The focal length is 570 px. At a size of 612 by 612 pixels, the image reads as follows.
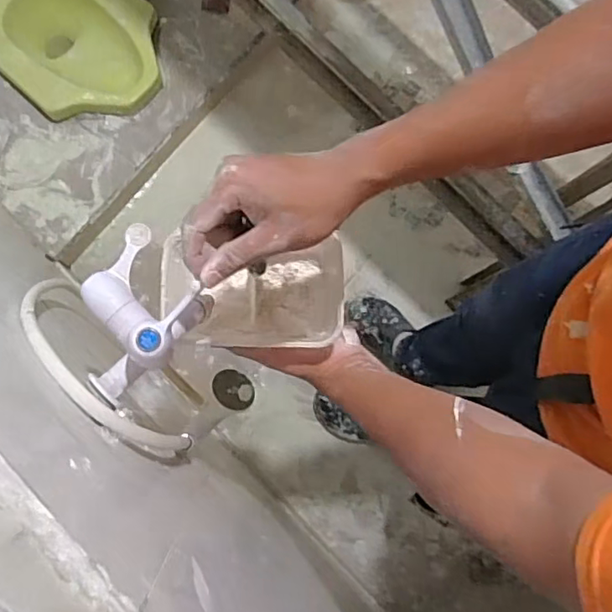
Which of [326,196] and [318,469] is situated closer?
[326,196]

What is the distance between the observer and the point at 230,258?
409 millimetres

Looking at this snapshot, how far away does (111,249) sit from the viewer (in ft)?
4.491

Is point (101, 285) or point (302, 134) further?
point (302, 134)

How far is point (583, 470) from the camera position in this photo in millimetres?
398

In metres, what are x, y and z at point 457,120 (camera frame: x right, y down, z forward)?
(0.098, -0.122, 0.388)

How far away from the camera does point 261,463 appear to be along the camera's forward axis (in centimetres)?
129.8

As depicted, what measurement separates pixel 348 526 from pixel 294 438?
0.223 meters

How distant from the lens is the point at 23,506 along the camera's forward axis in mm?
249

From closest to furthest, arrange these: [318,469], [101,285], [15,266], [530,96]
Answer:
1. [530,96]
2. [101,285]
3. [15,266]
4. [318,469]

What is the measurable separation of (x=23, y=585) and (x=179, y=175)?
48.56 inches

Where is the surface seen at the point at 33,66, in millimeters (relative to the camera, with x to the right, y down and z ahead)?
(-655, -576, 1307)

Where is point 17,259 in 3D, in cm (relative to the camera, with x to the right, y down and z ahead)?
(-63.5, -10.2, 119.7)

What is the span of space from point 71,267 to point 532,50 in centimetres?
115.3

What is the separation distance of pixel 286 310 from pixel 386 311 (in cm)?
79.3

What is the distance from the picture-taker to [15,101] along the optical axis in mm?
1310

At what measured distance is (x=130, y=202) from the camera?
4.356 feet

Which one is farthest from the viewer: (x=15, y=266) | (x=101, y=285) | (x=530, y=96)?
(x=15, y=266)

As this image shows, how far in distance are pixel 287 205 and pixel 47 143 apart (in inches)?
43.89

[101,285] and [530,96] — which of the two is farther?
[101,285]

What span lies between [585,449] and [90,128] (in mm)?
1208

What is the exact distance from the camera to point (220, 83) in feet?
4.462

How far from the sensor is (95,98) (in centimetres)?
129.6
